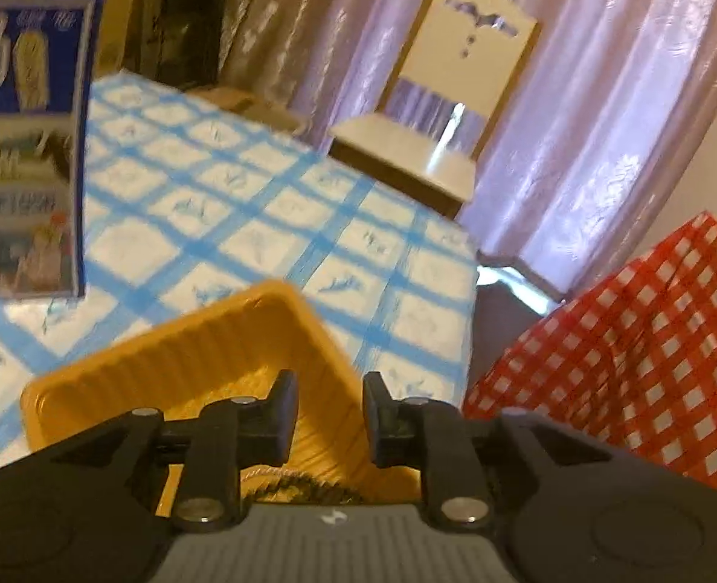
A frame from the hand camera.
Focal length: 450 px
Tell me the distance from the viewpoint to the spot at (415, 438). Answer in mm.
93 mm

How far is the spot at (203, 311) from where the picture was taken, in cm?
29.8 cm

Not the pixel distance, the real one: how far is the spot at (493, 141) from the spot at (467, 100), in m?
0.193 m

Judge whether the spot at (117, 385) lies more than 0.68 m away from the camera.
no

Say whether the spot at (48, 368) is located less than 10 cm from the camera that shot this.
no

